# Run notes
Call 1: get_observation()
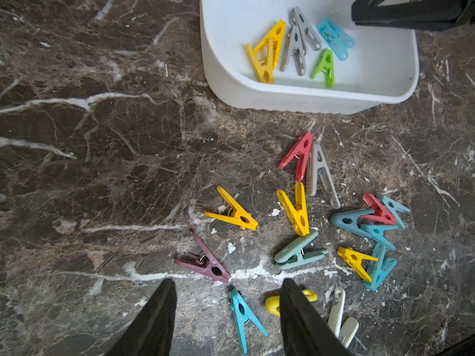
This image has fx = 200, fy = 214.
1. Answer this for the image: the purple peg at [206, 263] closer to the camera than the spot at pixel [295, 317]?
No
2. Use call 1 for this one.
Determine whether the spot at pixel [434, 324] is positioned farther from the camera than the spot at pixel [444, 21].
Yes
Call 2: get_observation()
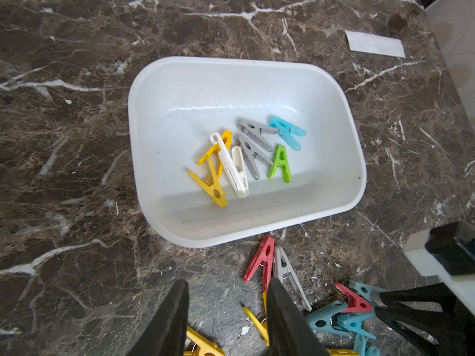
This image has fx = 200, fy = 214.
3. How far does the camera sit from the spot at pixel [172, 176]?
Approx. 22.1 centimeters
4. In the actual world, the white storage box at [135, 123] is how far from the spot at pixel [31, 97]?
Approx. 13.3 centimeters
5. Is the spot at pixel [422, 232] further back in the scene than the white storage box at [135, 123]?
Yes
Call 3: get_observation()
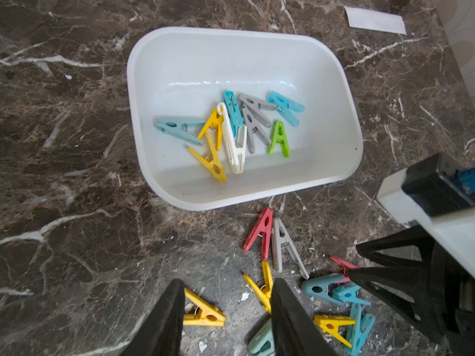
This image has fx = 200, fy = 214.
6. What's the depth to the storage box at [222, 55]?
Approx. 22.5 centimeters
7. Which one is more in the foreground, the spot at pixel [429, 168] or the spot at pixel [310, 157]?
The spot at pixel [429, 168]
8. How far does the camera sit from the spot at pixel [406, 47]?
Approx. 42.3 centimeters
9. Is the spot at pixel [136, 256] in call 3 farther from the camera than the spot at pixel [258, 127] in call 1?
No
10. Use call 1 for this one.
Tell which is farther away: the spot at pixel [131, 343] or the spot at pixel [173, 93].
The spot at pixel [173, 93]
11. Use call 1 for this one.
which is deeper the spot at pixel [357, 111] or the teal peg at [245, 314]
The spot at pixel [357, 111]
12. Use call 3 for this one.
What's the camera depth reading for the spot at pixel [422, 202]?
Approx. 15.4 centimeters
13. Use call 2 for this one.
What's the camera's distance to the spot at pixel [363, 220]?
Approx. 31.0 centimeters
